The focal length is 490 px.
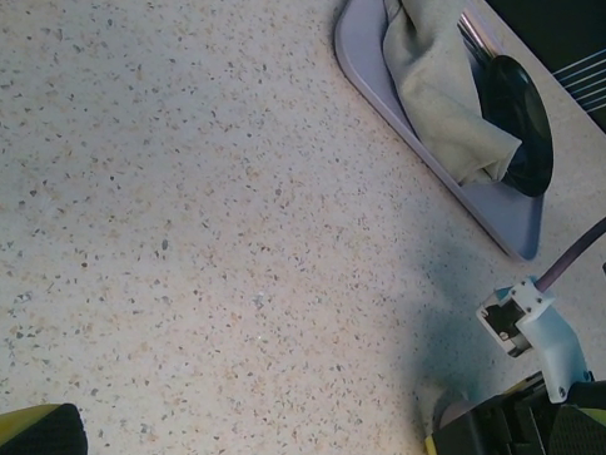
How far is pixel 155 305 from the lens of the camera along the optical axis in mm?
242

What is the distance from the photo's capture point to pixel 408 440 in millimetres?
336

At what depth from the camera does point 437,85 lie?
1.335 ft

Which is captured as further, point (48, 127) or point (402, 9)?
point (402, 9)

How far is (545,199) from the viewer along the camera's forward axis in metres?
0.567

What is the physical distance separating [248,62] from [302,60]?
0.049m

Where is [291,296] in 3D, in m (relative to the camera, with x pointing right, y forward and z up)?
(-0.007, 0.297, -0.042)

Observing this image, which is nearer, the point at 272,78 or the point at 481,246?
the point at 272,78

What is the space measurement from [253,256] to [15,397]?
0.449 feet

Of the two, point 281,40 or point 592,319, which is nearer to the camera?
point 281,40

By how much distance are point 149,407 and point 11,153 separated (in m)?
0.131

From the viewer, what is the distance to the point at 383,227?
1.205 feet

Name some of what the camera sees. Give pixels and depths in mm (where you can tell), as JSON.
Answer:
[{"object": "tray", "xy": [491, 207], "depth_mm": 473}, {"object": "pink case", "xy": [455, 406]}]

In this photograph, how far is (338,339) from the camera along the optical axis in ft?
1.031

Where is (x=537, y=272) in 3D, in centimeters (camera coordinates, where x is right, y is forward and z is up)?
(25.2, 51.5, -4.8)

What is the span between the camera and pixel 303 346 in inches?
11.62

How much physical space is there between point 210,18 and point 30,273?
186 millimetres

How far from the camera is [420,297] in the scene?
14.85 inches
